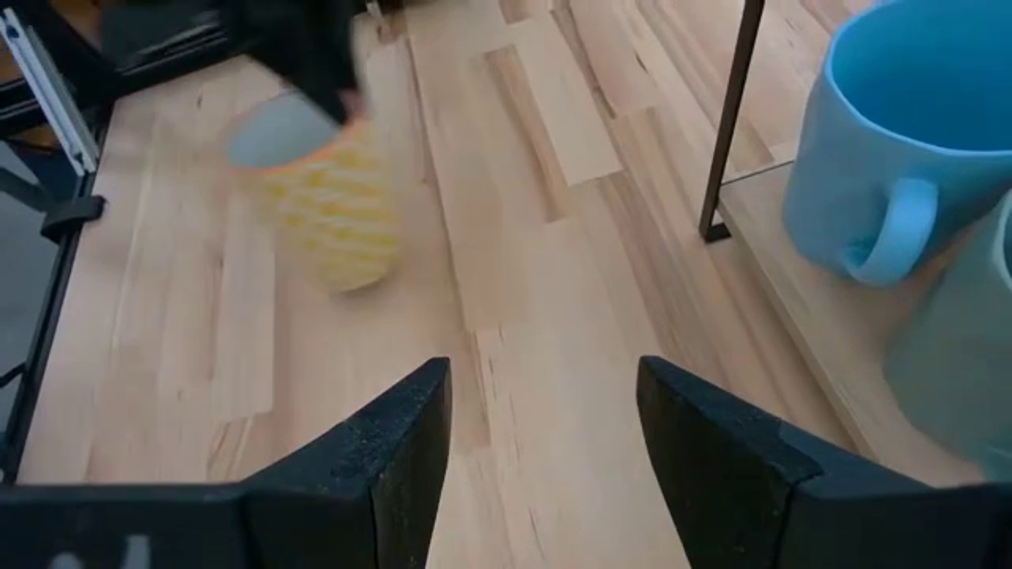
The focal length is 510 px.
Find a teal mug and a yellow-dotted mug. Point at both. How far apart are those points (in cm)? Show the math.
Teal mug: at (946, 370), depth ≈ 18.0 cm
Yellow-dotted mug: at (310, 165), depth ≈ 27.5 cm
Gap in the image plane ≈ 28.0 cm
Depth gap = 27.5 - 18.0 = 9.5 cm
Distance = sqrt(gap in the image plane^2 + depth gap^2) = sqrt(28.0^2 + 9.5^2) = 29.6 cm
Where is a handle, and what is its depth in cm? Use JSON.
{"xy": [879, 266], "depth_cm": 18.1}
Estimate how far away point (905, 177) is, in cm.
17.9
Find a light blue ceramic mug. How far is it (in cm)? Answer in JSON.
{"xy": [902, 174], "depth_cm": 17.8}
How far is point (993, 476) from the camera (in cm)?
20.1
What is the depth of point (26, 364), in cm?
39.7
